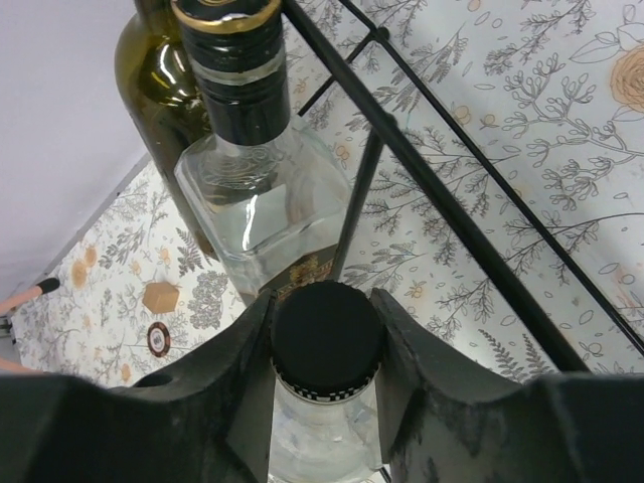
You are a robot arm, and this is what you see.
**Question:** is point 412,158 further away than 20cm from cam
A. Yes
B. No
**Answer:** B

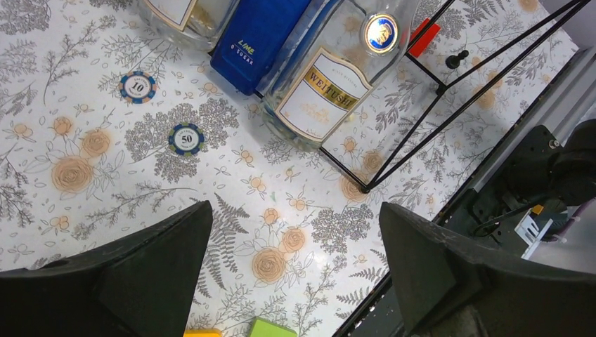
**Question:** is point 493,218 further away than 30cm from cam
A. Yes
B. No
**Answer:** A

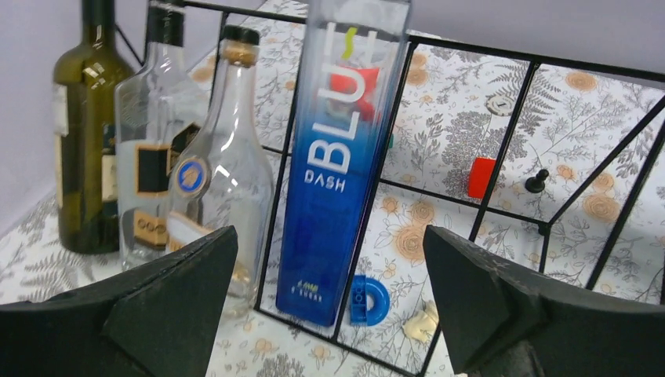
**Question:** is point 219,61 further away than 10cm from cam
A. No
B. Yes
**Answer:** B

